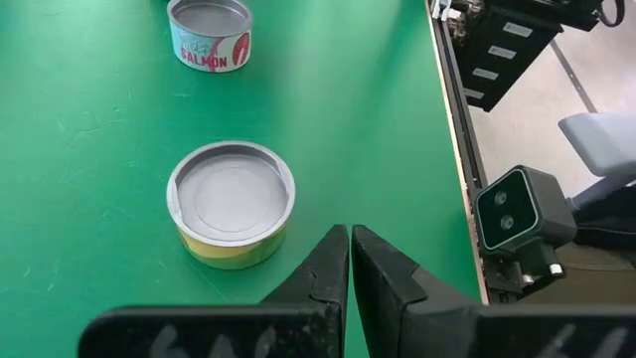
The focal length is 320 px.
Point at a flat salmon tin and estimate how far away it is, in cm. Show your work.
Position in the image: (210, 32)
Opposite edges: (171, 36), (250, 36)
Span in pixels = 250 - 171 = 79 px
Physical span: about 6.0 cm
Distance from the camera = focal length * physical span / span in pixels = 320 * 6.0 / 79 = 24.3 cm
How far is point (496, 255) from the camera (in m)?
0.203
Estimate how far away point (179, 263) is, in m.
0.168
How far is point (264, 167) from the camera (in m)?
0.181
